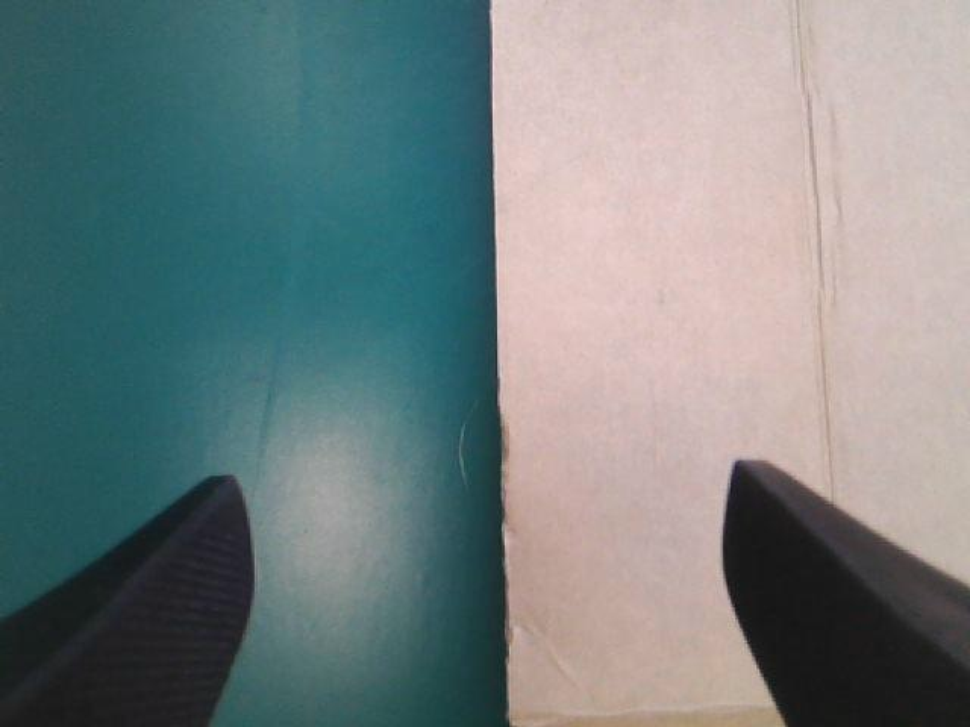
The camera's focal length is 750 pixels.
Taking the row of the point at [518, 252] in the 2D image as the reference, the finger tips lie below it.
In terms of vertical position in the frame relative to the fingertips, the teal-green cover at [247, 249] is further up.
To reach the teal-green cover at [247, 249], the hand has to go left.
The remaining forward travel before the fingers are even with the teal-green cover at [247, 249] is 15.7 cm.
